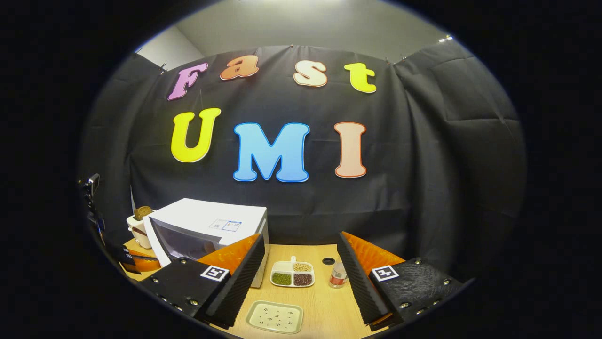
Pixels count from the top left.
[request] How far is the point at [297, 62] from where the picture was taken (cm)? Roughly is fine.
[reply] 64
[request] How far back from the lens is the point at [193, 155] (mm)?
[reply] 595
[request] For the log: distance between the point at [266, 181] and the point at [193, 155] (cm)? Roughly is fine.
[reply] 41
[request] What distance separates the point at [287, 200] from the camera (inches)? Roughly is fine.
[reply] 26
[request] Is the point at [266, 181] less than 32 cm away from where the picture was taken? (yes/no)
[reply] No
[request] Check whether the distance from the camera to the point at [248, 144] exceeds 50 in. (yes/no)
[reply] No
